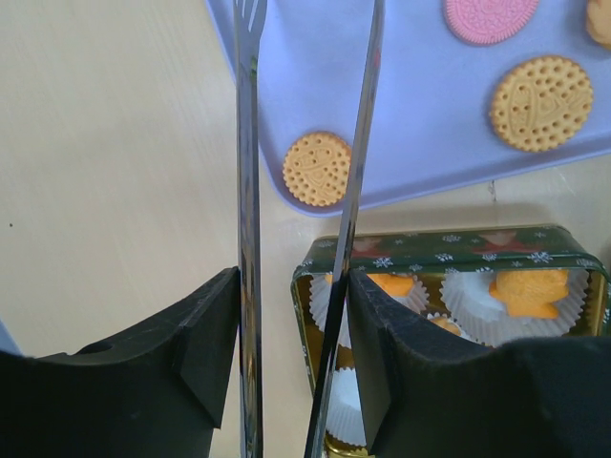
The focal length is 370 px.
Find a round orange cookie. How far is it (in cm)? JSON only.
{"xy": [316, 169], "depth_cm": 23.9}
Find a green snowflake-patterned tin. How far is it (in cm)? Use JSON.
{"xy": [450, 250], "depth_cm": 21.7}
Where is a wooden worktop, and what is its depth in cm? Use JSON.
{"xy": [105, 162], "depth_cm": 29.5}
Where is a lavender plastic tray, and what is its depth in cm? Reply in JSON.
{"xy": [420, 114], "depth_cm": 22.0}
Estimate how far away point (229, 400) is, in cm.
37.0
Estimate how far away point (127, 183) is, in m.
0.298
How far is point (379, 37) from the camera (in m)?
0.207
